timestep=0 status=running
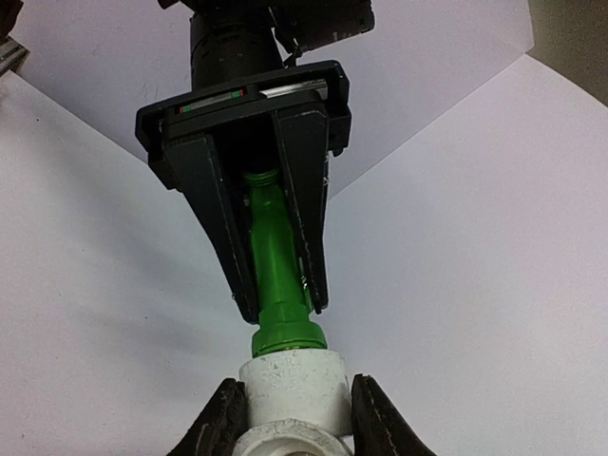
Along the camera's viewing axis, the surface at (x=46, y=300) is 25.7 cm out.
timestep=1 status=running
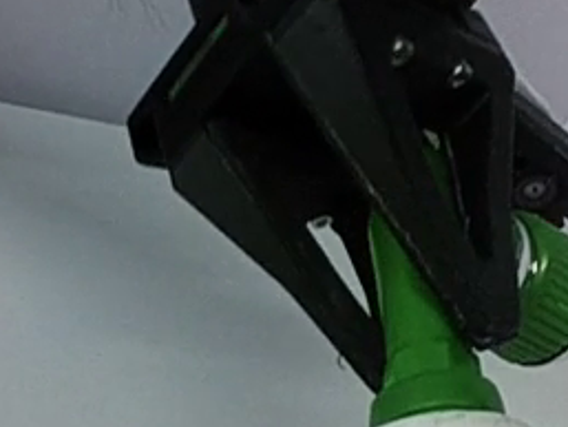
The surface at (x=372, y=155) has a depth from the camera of 15.1 cm.
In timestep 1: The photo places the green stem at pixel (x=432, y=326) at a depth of 14.7 cm.
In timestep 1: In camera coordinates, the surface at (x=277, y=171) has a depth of 17.8 cm.
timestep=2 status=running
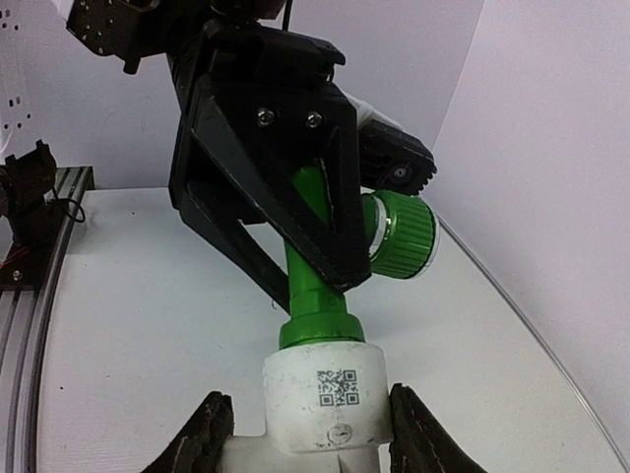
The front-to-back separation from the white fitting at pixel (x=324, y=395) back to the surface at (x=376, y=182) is 11.7 cm.
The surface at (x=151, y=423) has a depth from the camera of 27.0 cm.
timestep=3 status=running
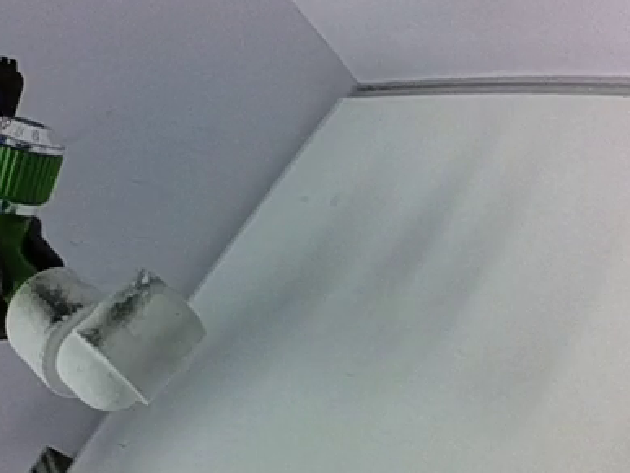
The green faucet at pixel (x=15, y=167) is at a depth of 21.3 cm.
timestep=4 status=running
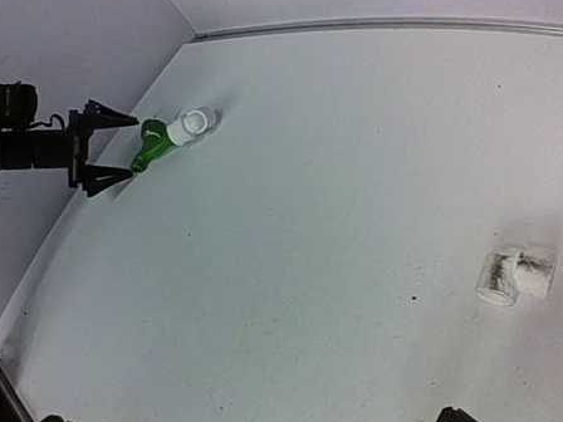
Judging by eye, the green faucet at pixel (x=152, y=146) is 62.3 cm from the camera.
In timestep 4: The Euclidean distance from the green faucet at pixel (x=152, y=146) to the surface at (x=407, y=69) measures 37.6 cm.
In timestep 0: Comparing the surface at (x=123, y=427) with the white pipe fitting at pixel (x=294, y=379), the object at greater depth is the surface at (x=123, y=427).
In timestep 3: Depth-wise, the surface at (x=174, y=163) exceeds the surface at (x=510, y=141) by 18.4 cm.
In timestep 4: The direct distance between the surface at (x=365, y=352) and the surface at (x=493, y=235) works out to 14.8 cm.
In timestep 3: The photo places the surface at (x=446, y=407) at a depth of 42.0 cm.
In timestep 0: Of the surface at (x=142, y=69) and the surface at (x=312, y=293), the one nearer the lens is the surface at (x=312, y=293).
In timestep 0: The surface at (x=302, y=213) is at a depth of 12.1 cm.
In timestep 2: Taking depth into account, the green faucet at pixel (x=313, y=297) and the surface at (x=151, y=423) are 27.9 cm apart.
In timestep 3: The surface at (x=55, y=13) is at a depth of 62.4 cm.
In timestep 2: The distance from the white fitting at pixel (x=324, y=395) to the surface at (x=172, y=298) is 36.7 cm.
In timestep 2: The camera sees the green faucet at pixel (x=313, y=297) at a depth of 10.1 cm.
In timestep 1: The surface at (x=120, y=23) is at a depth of 64.4 cm.
